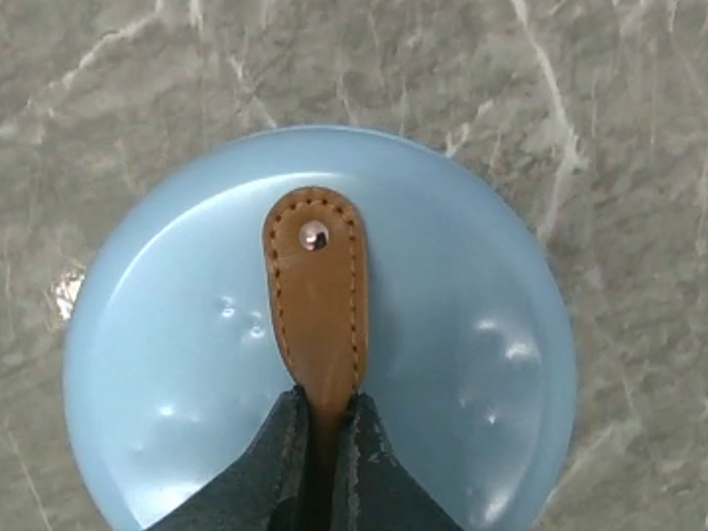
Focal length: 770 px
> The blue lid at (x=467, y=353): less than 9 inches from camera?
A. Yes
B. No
A
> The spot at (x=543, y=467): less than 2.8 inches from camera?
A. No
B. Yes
A
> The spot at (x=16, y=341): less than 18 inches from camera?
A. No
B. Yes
B
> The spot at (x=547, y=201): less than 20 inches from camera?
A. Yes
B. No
A
